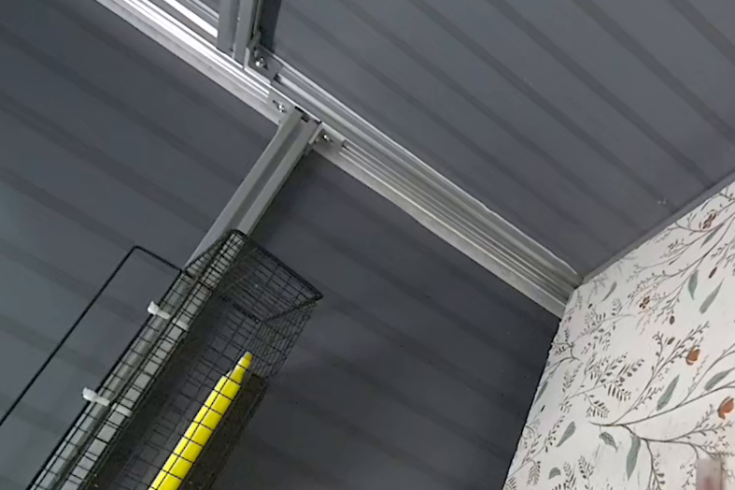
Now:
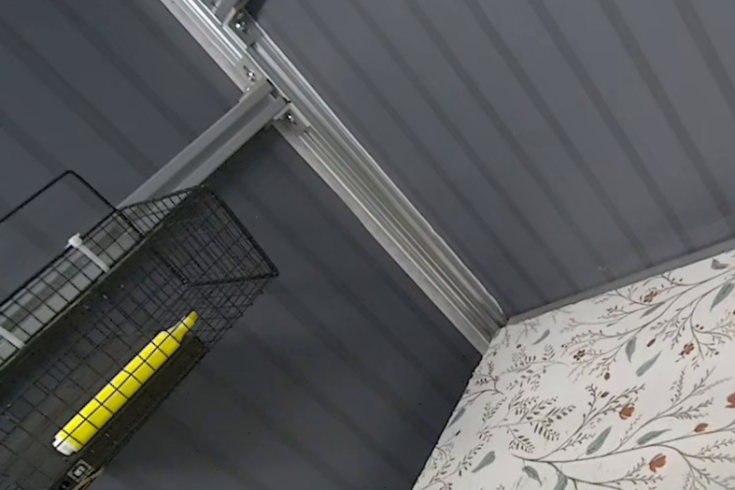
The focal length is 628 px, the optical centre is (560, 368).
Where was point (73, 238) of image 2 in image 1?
[151, 306]
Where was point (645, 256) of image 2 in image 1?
[703, 176]
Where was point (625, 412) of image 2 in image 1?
[691, 357]
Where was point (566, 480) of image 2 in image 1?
[639, 441]
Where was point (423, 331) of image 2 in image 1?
[500, 312]
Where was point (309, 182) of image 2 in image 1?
[358, 194]
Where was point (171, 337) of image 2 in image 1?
[230, 380]
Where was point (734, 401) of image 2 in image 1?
out of view
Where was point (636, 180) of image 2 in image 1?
[669, 96]
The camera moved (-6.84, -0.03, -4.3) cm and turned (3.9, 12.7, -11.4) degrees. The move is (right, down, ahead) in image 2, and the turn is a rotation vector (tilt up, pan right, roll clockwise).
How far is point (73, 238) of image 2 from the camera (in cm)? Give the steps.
Match in image 1: (151, 306)
Lens distortion: small, but non-square pixels can throw off triangulation
Depth ≈ 54.0 cm
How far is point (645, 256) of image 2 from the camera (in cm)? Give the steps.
Match in image 1: (703, 176)
Lens distortion: small, but non-square pixels can throw off triangulation
Depth ≈ 71.2 cm
